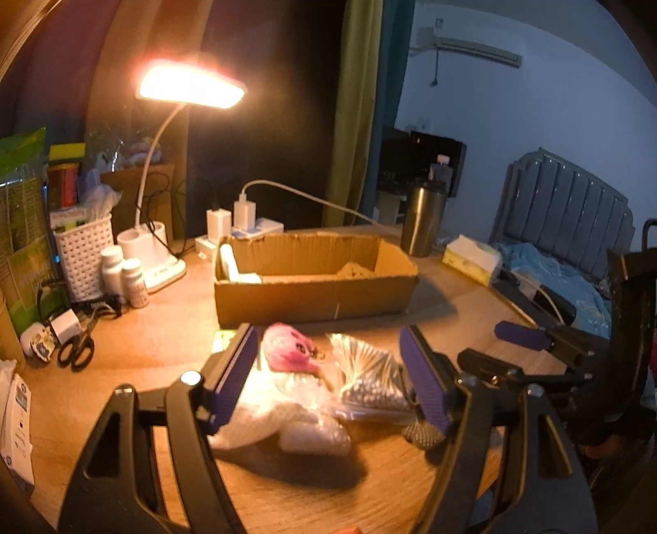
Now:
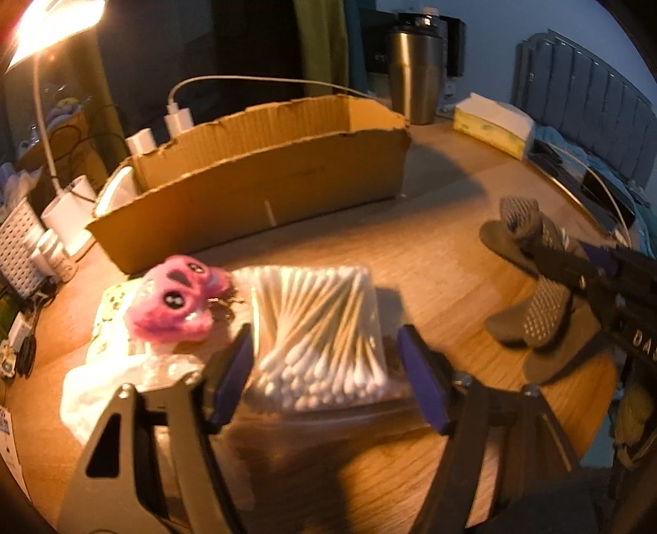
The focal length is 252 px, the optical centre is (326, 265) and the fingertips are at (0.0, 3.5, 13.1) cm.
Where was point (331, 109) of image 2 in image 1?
[368, 245]
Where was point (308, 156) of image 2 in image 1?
[368, 285]
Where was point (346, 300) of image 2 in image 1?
[385, 362]
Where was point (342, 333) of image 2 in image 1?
[384, 374]
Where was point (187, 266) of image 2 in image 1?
[295, 331]
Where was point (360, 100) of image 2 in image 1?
[388, 244]
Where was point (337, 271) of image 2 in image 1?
[382, 349]
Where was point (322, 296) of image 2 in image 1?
[376, 358]
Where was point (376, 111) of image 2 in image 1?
[398, 255]
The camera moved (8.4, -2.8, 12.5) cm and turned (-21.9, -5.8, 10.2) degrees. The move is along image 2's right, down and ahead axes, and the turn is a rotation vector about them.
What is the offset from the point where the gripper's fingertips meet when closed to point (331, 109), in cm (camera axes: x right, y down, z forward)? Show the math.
Same point in image 1: (368, 245)
Lens distortion: large, but it has little effect on this depth
Corrected for the turn = (368, 245) rotated by (21.9, 5.8, -10.2) degrees = (387, 127)
Disparity in x = 387 - 331 = 56 px
Pixels from centre = 387 - 326 = 61 px
Depth = (focal length * move right - pixels from centre * move ahead) / disparity = (252 * 8.4 - 61 * 12.5) / 56 = (2116.8 - 762.5) / 56 = 1354.3 / 56 = 24.2 cm
Right of the camera: about 0.5 cm
Down from the camera: about -17.3 cm
Offset = (right, down, depth) - fingertips = (0.5, -17.3, 24.2) - (0.0, 3.5, 13.1) = (0.5, -20.8, 11.1) cm
Would the fingertips close on that exact spot? no
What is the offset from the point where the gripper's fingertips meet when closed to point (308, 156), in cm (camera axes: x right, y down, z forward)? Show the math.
Same point in image 1: (368, 285)
Lens distortion: small
Corrected for the turn = (368, 285) rotated by (21.9, 5.8, -10.2) degrees = (392, 175)
Disparity in x = 392 - 308 = 84 px
Pixels from centre = 392 - 326 = 66 px
Depth = (focal length * move right - pixels from centre * move ahead) / disparity = (252 * 8.4 - 66 * 12.5) / 84 = (2116.8 - 825) / 84 = 1291.8 / 84 = 15.4 cm
Right of the camera: about -1.2 cm
Down from the camera: about -7.2 cm
Offset = (right, down, depth) - fingertips = (-1.2, -7.2, 15.4) - (0.0, 3.5, 13.1) = (-1.2, -10.7, 2.3) cm
Would the fingertips close on that exact spot? no
